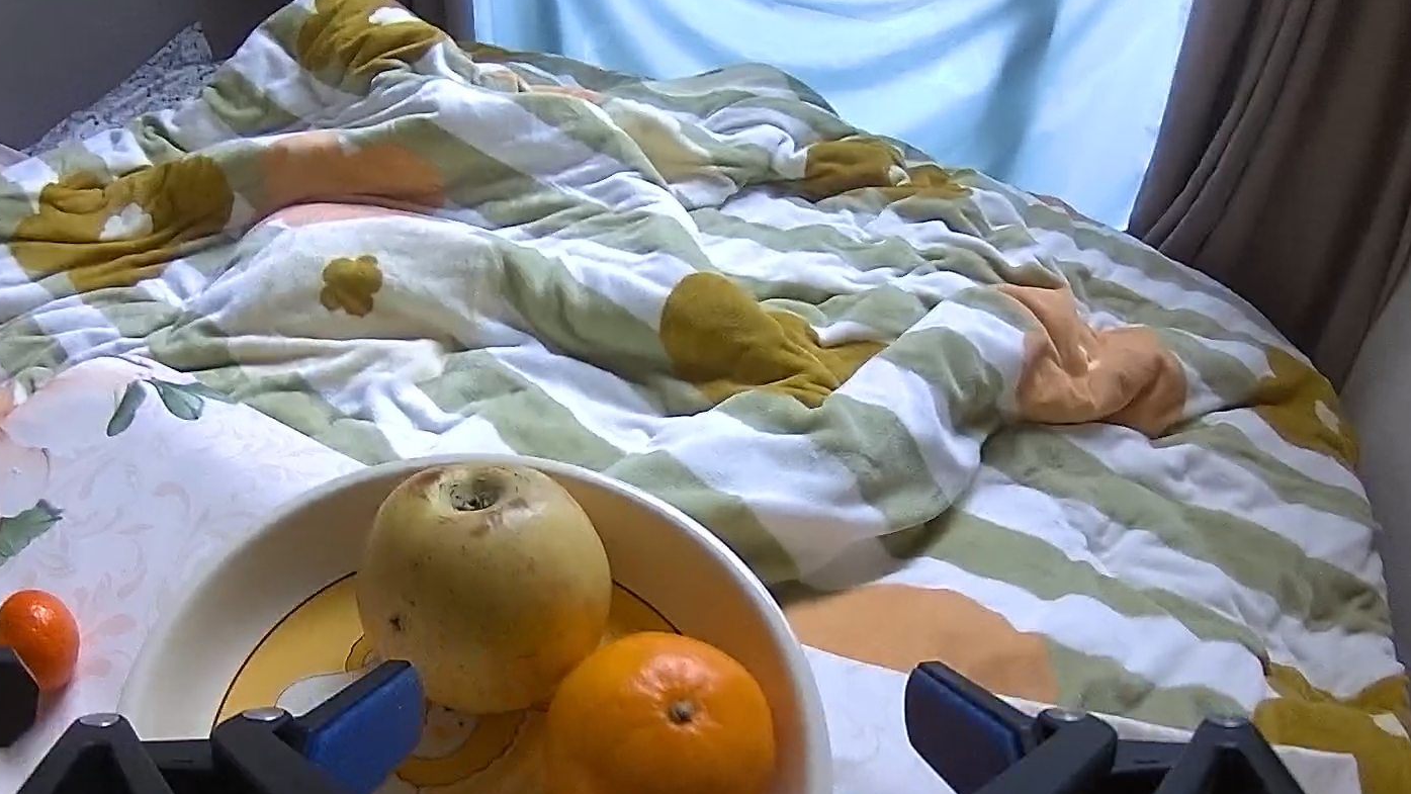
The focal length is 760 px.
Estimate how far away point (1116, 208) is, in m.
1.107
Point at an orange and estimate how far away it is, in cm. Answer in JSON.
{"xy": [656, 736], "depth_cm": 16.5}
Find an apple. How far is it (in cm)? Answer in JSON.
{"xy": [482, 582], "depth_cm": 18.2}
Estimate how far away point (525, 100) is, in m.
0.773
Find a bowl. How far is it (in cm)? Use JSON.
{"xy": [269, 627], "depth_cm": 22.1}
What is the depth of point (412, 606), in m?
0.181
